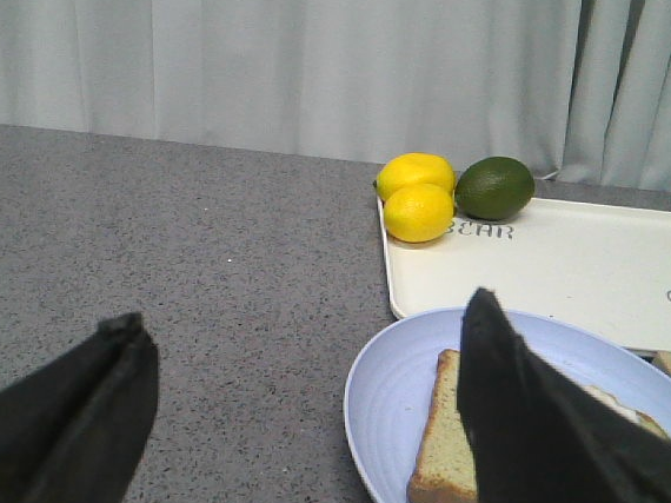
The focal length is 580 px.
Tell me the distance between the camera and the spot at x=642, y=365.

39.7 cm

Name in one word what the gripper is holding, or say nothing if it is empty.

Nothing

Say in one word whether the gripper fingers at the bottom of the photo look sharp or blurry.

Blurry

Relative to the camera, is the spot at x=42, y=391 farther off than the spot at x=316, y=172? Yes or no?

No

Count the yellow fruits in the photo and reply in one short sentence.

There are two yellow fruits.

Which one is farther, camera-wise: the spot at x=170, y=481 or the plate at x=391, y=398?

The plate at x=391, y=398

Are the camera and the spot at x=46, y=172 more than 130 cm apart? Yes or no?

No

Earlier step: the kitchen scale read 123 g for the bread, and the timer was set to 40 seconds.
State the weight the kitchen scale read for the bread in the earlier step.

123 g

